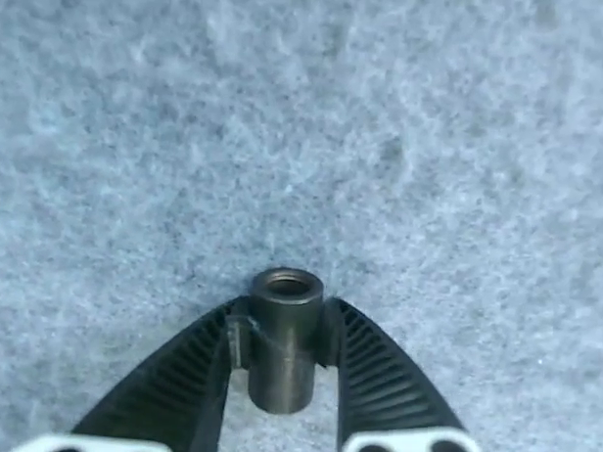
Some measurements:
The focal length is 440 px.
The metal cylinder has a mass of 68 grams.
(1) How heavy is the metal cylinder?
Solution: The metal cylinder has a mass of 68 grams.
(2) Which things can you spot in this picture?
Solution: There is a hollow metal cylinder, two dark ribbed gripper fingers with white parts at their bases, and a mottled grey surface.
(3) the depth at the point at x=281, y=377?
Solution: About 11.7cm.
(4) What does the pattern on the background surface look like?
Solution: It has a mottled, speckled pattern in shades of grey-blue.
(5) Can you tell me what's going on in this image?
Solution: A gripper with two dark ribbed fingers is holding a small, hollow metal cylinder upright against a mottled grey-blue surface.
